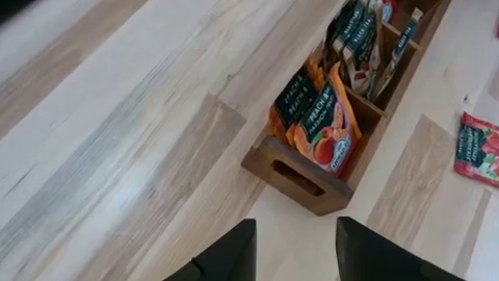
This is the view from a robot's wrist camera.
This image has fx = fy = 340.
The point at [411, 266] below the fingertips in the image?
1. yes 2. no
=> 1
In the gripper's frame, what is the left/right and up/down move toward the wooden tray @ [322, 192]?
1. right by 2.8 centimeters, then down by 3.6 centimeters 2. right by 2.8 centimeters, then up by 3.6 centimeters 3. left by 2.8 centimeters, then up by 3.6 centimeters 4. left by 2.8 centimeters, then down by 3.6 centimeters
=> 1
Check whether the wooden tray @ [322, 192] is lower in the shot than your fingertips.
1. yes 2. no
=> 2
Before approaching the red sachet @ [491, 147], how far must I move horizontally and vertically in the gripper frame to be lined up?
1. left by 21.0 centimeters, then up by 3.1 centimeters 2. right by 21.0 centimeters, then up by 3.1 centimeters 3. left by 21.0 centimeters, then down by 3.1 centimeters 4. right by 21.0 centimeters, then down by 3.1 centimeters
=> 4
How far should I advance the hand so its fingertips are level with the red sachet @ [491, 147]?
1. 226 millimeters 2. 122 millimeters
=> 1
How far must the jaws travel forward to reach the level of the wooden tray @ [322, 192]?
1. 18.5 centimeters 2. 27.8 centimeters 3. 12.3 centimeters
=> 3
